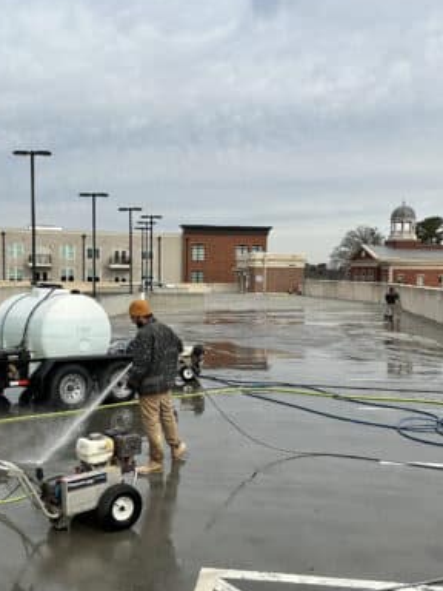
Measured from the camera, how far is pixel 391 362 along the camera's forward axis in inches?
768

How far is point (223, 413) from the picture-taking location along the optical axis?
1208 centimetres

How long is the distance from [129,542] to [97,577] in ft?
2.51

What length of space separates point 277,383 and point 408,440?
5.20 metres

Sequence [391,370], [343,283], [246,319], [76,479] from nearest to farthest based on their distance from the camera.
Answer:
[76,479]
[391,370]
[246,319]
[343,283]

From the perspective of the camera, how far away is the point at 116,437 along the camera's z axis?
6967 millimetres

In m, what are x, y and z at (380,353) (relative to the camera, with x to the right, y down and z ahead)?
(4.81, 1.76, 21.78)

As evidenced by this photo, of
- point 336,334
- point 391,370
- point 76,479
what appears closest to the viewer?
point 76,479

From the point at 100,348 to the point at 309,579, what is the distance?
25.9 feet

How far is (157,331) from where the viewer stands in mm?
8319

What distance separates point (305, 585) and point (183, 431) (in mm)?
5452

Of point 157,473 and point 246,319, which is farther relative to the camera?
point 246,319

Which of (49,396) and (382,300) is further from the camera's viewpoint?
(382,300)

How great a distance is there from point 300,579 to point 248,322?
2992 centimetres

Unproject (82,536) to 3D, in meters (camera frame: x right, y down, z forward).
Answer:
(-1.24, 2.15, 6.30)

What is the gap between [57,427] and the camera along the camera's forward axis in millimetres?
10744

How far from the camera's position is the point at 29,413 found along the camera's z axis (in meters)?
11.8

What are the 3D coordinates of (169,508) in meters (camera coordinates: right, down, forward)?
(-0.51, 2.13, 7.09)

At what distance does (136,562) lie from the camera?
5753 millimetres

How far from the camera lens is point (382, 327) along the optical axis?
1268 inches

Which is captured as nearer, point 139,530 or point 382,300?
point 139,530

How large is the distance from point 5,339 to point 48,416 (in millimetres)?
1927

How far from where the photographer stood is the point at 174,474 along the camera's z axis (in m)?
8.27
